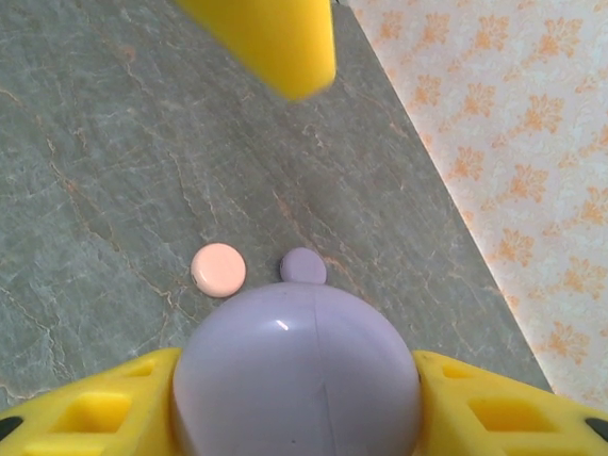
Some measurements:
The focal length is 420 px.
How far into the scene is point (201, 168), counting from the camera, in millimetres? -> Relative to the camera, point (201, 168) sits at a depth of 427 mm.
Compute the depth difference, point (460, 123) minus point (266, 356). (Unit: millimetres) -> Relative to point (266, 356), point (460, 123) is further back by 571 mm.
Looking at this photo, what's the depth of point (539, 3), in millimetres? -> The camera is separated from point (539, 3) by 536 mm.
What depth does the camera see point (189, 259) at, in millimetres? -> From the lens, point (189, 259) is about 378 mm away.
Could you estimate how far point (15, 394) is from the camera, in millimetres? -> The depth of point (15, 394) is 274 mm.
